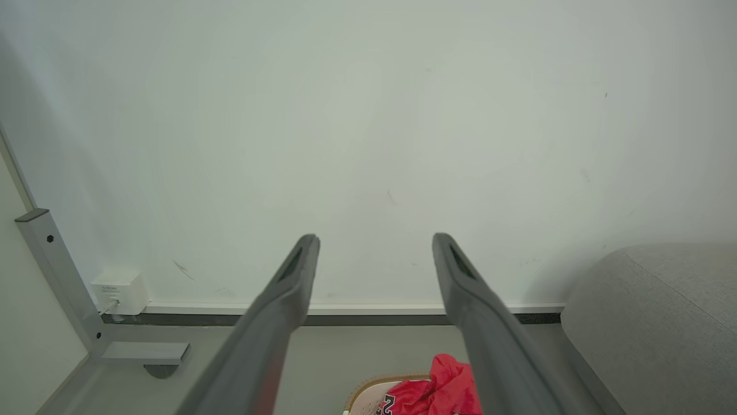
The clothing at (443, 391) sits 44.2 cm from the camera.
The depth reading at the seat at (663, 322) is 43.1 cm.
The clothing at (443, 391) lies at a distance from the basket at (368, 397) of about 12.3 cm.
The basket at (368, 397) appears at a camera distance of 46.5 cm.
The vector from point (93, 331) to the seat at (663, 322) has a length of 103.3 cm.
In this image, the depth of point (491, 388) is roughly 6.1 cm.
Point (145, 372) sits 59.7 cm from the camera.
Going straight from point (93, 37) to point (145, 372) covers 66.8 cm.
